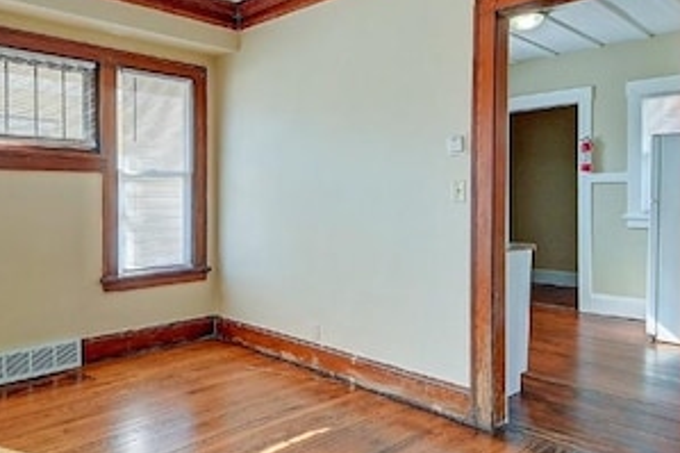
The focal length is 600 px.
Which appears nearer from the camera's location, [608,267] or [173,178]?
[173,178]

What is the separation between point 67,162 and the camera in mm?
3785

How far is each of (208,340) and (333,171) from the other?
71.2 inches

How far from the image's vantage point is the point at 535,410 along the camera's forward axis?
11.1 feet

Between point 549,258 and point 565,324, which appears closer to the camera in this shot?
point 565,324

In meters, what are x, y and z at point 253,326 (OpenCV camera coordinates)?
(-0.68, 0.75, 4.49)

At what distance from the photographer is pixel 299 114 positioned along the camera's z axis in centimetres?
409

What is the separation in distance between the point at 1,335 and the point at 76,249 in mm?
707

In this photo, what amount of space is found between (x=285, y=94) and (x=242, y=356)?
1.90m

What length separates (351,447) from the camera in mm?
2843

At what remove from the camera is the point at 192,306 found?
4623 millimetres

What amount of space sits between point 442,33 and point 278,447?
7.48ft

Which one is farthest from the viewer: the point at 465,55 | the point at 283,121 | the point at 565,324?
the point at 565,324

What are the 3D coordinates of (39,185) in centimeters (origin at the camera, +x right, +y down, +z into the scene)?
(-196, -27, 368)

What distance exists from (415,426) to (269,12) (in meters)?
2.91

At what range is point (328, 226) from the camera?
3.94 m

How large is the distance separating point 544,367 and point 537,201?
4.56 metres

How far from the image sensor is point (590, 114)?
616 cm

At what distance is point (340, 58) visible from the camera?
12.5 feet

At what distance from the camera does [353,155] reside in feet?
12.3

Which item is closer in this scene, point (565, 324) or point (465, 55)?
point (465, 55)

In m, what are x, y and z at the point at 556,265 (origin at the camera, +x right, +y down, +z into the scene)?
(2.78, 0.49, 8.19)

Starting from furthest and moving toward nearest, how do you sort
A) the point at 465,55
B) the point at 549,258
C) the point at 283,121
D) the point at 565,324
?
the point at 549,258 > the point at 565,324 > the point at 283,121 > the point at 465,55
